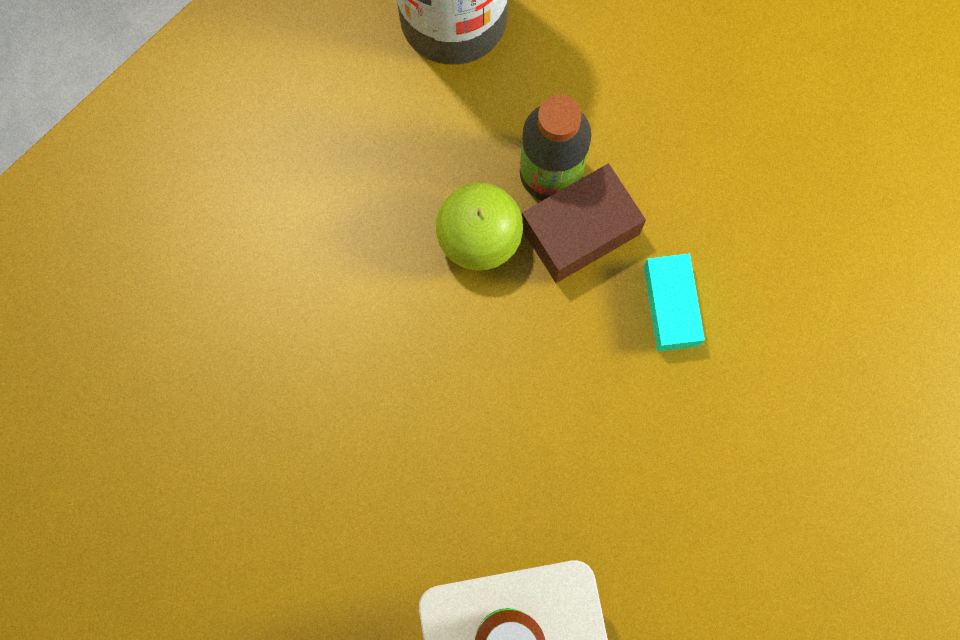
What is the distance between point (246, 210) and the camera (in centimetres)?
91.9

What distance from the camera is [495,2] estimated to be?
87.8 centimetres

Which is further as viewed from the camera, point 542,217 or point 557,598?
point 542,217

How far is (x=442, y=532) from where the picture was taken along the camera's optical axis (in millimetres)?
861

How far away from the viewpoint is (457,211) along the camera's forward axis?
0.857 m

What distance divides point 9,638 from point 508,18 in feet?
1.999

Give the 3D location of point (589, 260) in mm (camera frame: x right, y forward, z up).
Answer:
(84, 895, 46)

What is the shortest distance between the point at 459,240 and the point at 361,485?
196 millimetres

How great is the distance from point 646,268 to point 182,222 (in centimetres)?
36.3

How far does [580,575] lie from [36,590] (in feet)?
1.307

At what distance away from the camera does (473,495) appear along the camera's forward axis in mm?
867

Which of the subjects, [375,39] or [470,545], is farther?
[375,39]

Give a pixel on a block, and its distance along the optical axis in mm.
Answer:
[582,223], 876 mm

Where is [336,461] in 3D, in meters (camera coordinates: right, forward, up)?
(-0.107, 0.874, -0.106)

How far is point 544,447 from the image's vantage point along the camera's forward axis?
87.5 cm

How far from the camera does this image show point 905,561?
2.805 ft

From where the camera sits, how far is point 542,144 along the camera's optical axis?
832 mm

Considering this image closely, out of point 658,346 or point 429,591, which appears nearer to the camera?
point 429,591
